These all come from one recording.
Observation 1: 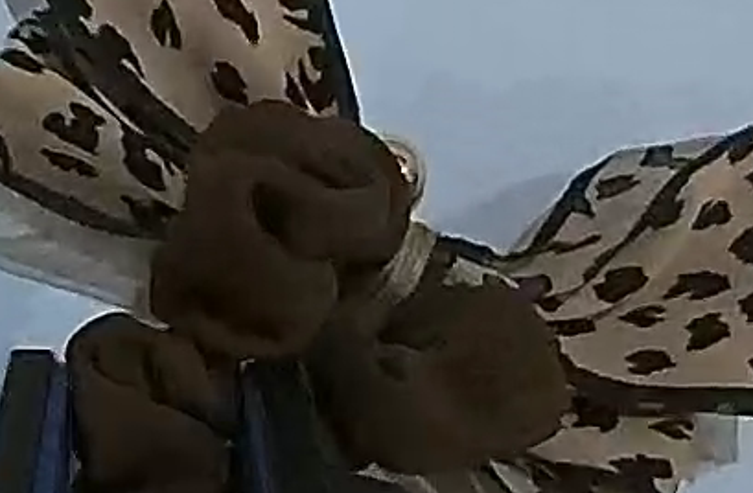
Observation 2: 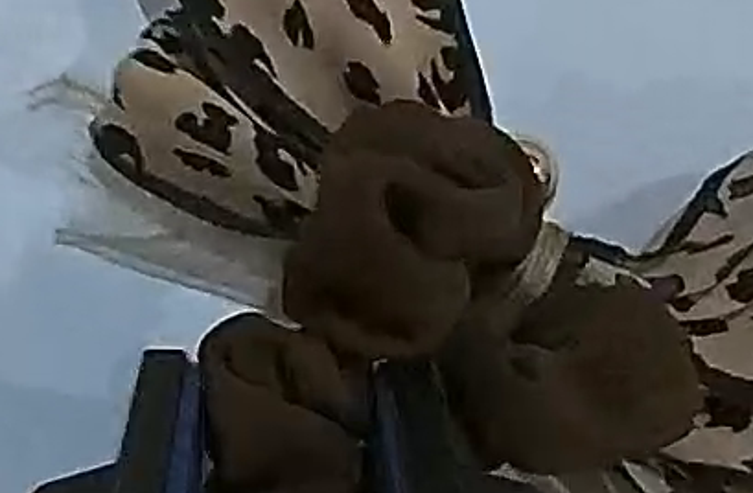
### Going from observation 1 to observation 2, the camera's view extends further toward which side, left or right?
left

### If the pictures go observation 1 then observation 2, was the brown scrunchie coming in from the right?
no

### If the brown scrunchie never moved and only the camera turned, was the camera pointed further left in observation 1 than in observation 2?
no

